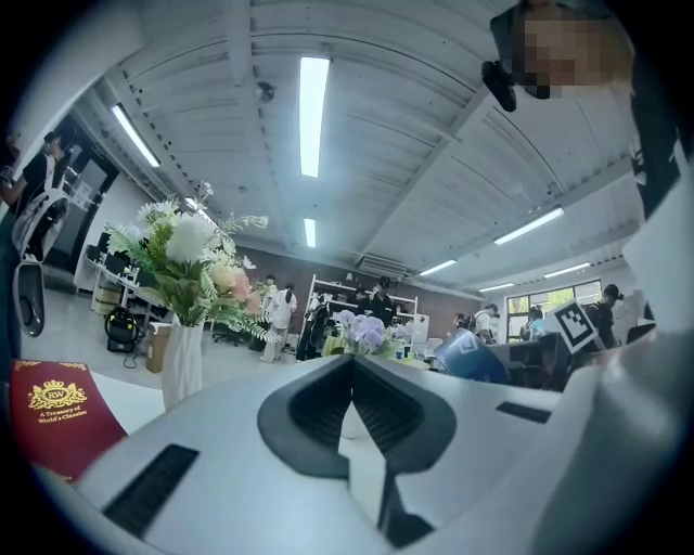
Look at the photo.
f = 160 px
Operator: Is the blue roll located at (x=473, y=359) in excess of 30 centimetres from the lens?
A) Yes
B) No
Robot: B) No
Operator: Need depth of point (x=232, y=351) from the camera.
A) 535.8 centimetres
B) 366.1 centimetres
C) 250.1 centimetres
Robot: C) 250.1 centimetres
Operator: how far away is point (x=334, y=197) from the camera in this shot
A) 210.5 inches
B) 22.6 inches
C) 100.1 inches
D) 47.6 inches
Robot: C) 100.1 inches
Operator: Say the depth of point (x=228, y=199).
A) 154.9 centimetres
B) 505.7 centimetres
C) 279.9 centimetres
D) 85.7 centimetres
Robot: C) 279.9 centimetres
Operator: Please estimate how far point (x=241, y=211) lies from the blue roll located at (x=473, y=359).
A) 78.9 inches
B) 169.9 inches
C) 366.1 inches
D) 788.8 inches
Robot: B) 169.9 inches
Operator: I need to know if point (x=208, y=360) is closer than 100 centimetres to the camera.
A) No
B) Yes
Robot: A) No
